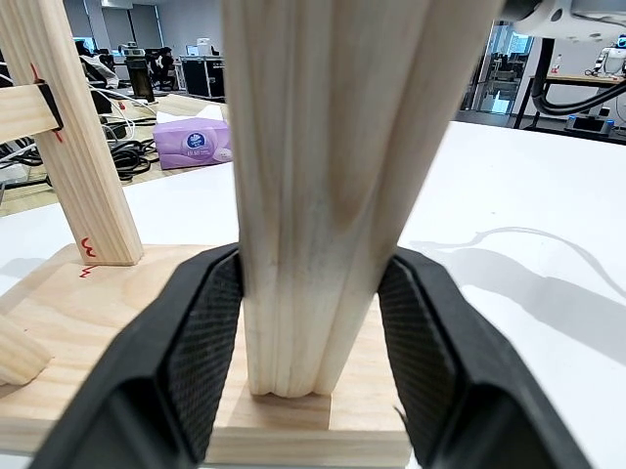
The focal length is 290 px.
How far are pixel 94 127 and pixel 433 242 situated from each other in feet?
0.92

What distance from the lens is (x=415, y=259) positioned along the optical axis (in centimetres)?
7.8

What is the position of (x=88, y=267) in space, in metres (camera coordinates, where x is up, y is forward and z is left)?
(-0.018, 0.202, 0.151)

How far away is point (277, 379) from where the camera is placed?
0.12 m

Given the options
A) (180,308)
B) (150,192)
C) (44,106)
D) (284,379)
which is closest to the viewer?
(180,308)

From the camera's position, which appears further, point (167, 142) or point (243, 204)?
point (167, 142)

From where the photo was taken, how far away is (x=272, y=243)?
7.5 cm

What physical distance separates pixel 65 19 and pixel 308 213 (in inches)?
7.46

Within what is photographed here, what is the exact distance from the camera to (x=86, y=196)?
195mm

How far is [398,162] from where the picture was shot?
6.2 centimetres

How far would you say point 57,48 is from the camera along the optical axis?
0.15 m

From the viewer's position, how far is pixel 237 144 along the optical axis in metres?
0.06

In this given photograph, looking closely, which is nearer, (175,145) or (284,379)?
(284,379)

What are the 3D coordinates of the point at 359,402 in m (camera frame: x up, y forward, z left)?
(-0.066, 0.121, -0.020)

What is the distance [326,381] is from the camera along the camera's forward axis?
4.64 inches

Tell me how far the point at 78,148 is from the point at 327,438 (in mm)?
208

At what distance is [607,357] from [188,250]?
0.28m

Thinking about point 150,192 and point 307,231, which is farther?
point 150,192

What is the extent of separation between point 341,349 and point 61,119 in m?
0.20

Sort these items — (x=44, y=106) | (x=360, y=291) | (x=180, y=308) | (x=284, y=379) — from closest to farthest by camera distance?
(x=180, y=308) → (x=360, y=291) → (x=284, y=379) → (x=44, y=106)

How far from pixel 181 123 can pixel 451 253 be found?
435 millimetres

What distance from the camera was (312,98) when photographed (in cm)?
5.6

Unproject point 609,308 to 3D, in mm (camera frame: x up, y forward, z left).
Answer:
(-48, 212, -217)
